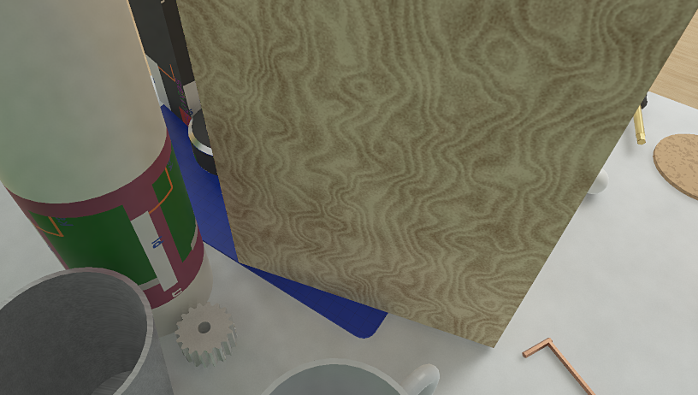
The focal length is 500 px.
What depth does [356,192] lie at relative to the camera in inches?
11.57

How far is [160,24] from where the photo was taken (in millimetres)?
423

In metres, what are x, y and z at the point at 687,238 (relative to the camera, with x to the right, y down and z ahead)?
(0.296, 0.036, 0.443)

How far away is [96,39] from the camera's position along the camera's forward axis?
0.205 metres

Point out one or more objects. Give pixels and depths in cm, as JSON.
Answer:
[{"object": "gear", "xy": [209, 342], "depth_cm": 34.2}]

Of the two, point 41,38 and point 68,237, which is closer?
point 41,38

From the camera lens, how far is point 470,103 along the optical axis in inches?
8.77

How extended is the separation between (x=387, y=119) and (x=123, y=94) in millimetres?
124

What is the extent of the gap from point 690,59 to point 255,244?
1.873m

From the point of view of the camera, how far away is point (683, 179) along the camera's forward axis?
0.484 metres

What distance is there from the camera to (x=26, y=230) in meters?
0.424

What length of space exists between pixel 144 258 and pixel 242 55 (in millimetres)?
138

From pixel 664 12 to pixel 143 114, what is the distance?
0.224 m

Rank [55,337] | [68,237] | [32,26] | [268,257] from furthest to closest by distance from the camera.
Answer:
[268,257] > [55,337] > [68,237] > [32,26]

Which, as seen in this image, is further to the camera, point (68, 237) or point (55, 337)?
point (55, 337)

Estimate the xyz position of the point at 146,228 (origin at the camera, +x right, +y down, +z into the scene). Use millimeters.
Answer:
(-115, 18, 285)

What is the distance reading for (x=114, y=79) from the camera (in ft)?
0.727

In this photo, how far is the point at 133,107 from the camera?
9.40 inches
